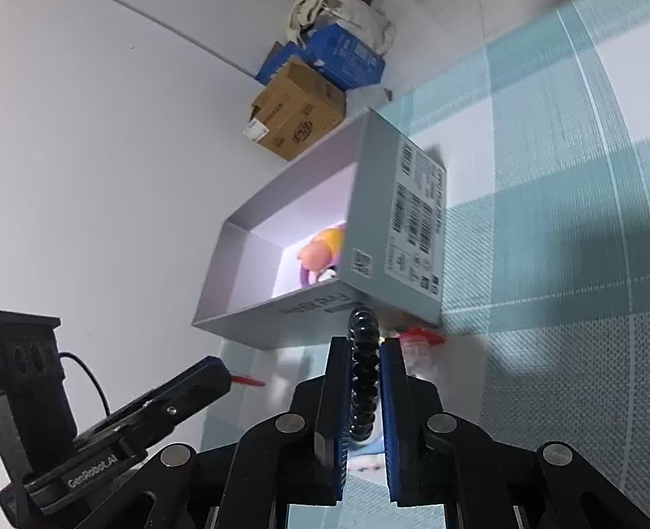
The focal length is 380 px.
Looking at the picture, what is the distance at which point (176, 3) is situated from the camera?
110.7 centimetres

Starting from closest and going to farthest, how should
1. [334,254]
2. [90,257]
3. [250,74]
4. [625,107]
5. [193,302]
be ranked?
[625,107] → [334,254] → [90,257] → [193,302] → [250,74]

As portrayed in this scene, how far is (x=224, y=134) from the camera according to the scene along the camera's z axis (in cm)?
117.8

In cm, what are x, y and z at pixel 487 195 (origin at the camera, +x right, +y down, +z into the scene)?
(8.1, -3.4, 17.2)

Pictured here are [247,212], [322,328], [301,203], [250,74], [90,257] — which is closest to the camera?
[322,328]

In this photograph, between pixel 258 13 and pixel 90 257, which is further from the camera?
pixel 258 13

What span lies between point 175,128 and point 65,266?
543 millimetres

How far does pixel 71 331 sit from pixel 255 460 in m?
1.008

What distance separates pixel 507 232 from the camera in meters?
0.155

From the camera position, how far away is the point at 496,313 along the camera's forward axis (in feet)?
0.475

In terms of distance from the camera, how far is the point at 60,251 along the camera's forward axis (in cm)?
82.6

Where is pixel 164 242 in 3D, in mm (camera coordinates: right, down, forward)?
(-469, -60, 1021)

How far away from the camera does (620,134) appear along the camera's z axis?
116 mm

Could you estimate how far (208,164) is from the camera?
1133 millimetres

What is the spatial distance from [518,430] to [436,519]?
52 mm

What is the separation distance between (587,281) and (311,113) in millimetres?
1075

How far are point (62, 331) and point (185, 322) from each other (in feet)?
1.208

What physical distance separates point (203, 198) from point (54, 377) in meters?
0.978

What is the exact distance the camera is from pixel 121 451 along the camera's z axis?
0.137 metres

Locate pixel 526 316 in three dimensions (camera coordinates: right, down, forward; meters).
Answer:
(0.079, 0.021, 0.132)

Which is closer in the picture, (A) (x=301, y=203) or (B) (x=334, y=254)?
(B) (x=334, y=254)

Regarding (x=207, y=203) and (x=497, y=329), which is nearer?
(x=497, y=329)

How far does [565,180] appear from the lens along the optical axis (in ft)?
0.446
